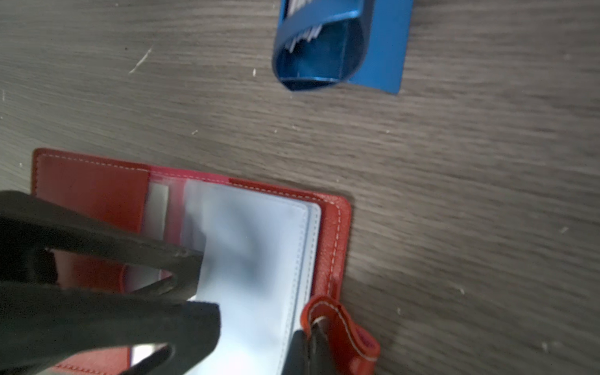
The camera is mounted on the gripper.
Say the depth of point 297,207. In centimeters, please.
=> 10.4 cm
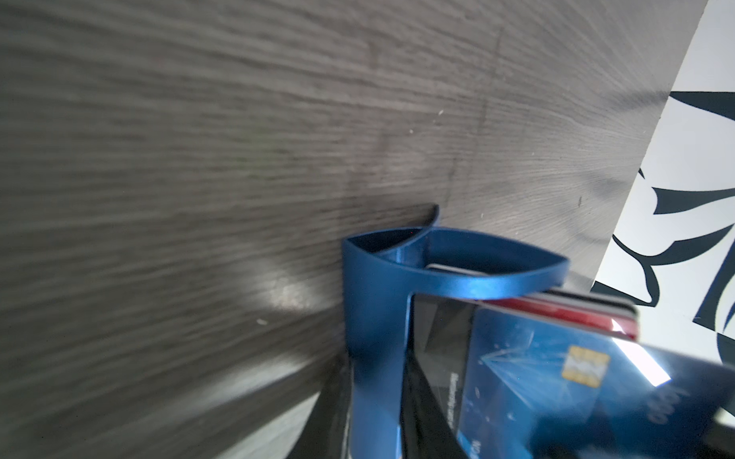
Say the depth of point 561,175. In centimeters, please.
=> 18.5 cm
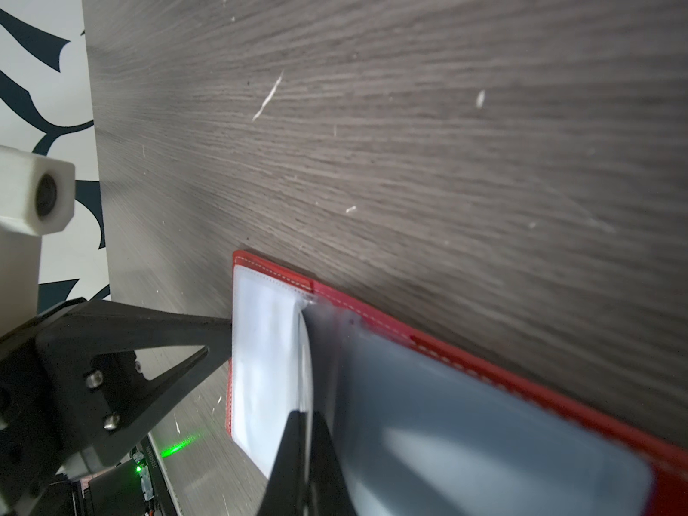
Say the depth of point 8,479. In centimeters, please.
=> 8.7 cm
